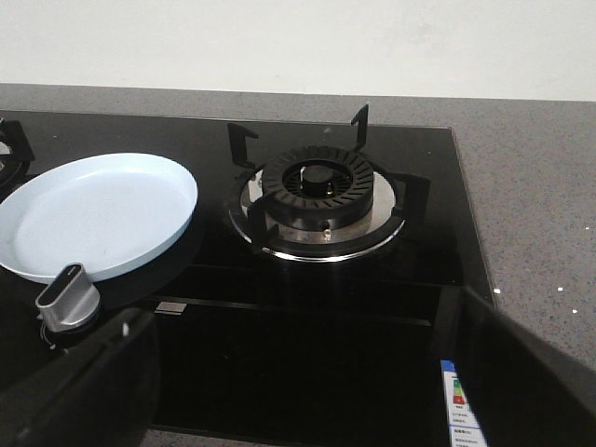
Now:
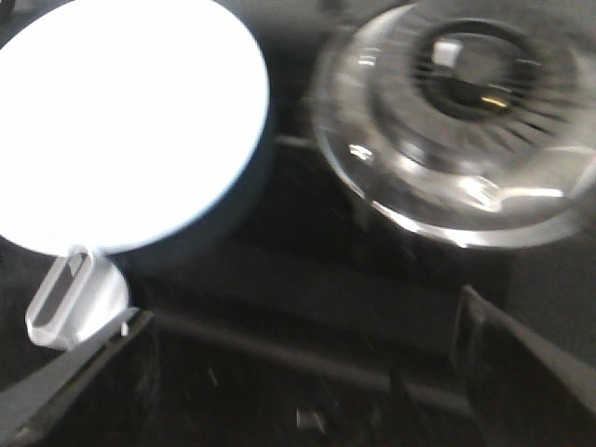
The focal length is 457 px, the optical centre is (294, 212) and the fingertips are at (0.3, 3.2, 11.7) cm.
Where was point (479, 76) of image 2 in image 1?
[320, 179]
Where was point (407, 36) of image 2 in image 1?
[279, 166]
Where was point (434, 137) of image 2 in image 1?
[297, 205]
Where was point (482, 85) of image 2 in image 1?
[322, 182]
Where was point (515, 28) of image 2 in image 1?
[337, 161]
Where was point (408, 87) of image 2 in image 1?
[282, 186]
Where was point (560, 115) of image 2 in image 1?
[368, 186]
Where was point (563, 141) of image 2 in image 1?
[372, 201]
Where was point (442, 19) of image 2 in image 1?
[297, 159]
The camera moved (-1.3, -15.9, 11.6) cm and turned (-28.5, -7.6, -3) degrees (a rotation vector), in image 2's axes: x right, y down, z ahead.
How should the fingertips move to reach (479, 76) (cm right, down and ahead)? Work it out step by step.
Same point in image 1: (320, 179)
Lens distortion: small
Corrected for the turn = (320, 179) rotated by (28.5, 7.6, 3) degrees = (403, -80)
Disparity in y = -80 - 76 = -156 px
Pixels from centre = -80 - 212 = -292 px
Depth = (focal length × move down - pixels from centre × move ahead) / disparity = (457 × (-15.9) - (-292) × 11.6) / (-156) = (-7266.3 - (-3387.2)) / (-156) = -3879.1 / (-156) = 24.9 cm
Right of the camera ≈ 9.9 cm
Down from the camera ≈ -7.3 cm
Offset = (right, down, depth) - fingertips = (9.9, -7.3, 24.9) - (0.3, 3.2, 11.7) = (9.6, -10.5, 13.2) cm
Would closing now pinch that exact spot? no
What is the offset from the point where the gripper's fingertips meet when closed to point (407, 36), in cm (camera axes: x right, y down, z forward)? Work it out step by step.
Same point in image 1: (279, 166)
Lens distortion: small
Corrected for the turn = (279, 166) rotated by (28.5, 7.6, 3) degrees = (354, -100)
Disparity in y = -100 - 36 = -136 px
Pixels from centre = -100 - 212 = -312 px
Depth = (focal length × move down - pixels from centre × move ahead) / disparity = (457 × (-15.9) - (-312) × 11.6) / (-136) = (-7266.3 - (-3619.2)) / (-136) = -3647.1 / (-136) = 26.8 cm
Right of the camera ≈ 6.5 cm
Down from the camera ≈ -10.2 cm
Offset = (right, down, depth) - fingertips = (6.5, -10.2, 26.8) - (0.3, 3.2, 11.7) = (6.2, -13.4, 15.1) cm
Would closing now pinch that exact spot? no
